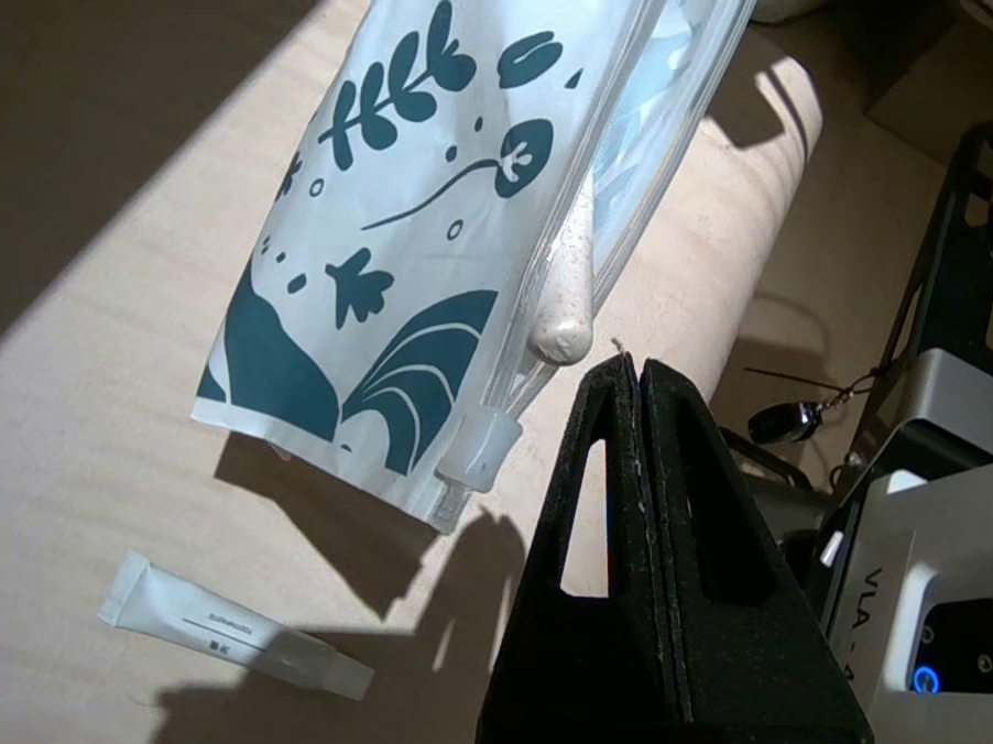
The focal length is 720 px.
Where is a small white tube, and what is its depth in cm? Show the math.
Position in the image: (231, 643)
Opposite edges: (112, 584), (359, 700)
Size in the image = sqrt((359 - 112)**2 + (700 - 584)**2) = 273 px
Real size ~ 7.2 cm
Distance = focal length * real size / size in the image = 720 * 7.2 / 273 = 19.0 cm
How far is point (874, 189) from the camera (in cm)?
145.7
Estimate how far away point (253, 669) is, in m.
0.195
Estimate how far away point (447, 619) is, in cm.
21.7
